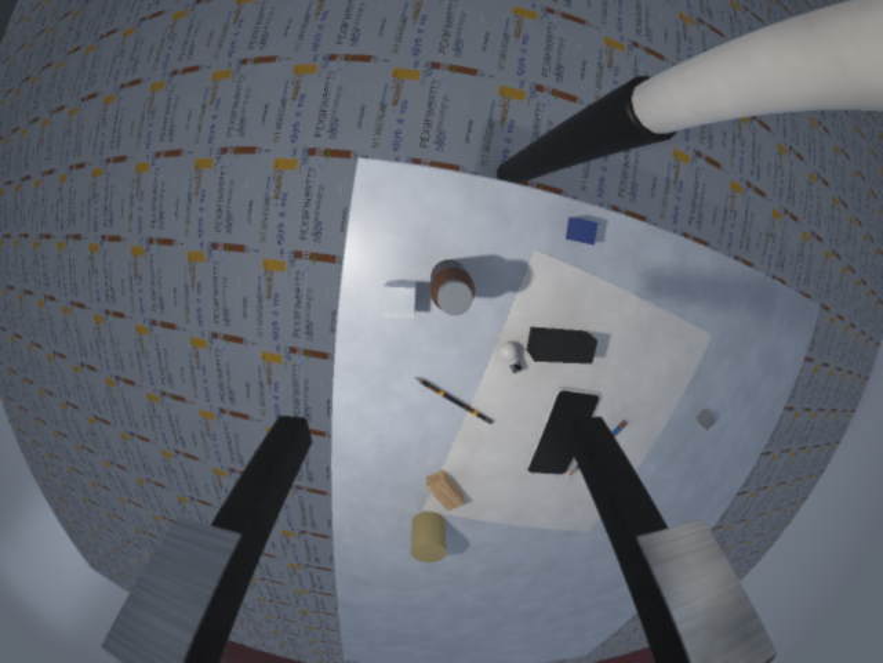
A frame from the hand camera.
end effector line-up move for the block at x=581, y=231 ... 6.2 in to the right / 2.2 in up
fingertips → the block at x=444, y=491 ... 15.7 in
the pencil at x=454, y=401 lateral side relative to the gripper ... right
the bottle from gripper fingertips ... 7.4 in
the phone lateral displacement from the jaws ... 6.5 in to the right
